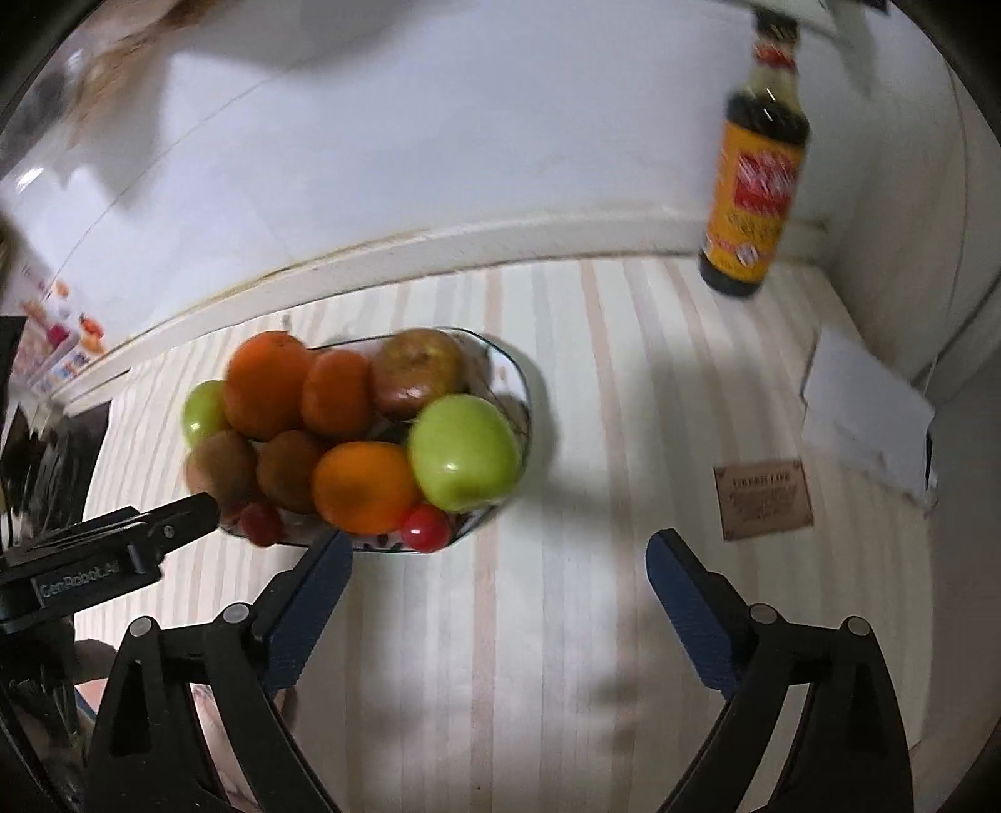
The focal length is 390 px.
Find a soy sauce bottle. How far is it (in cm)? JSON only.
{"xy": [756, 165], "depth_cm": 16.7}
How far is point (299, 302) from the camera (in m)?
0.362
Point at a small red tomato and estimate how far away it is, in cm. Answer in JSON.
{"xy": [425, 529], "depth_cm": 18.8}
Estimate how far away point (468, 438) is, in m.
0.179
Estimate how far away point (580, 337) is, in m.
0.280
